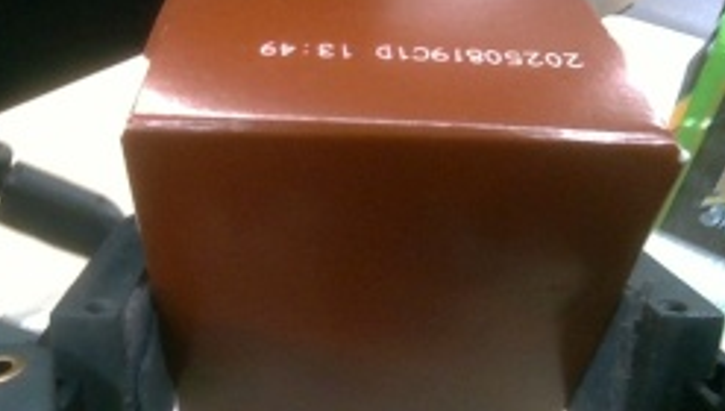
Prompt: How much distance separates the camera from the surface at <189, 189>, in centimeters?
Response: 6.4 centimeters

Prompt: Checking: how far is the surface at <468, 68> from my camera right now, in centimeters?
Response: 7.1 centimeters

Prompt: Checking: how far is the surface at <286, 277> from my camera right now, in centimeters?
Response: 7.2 centimeters

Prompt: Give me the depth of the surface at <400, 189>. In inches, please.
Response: 2.6 inches

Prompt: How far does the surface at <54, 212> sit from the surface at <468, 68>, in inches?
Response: 6.6 inches

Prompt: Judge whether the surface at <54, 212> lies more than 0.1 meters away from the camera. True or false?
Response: true

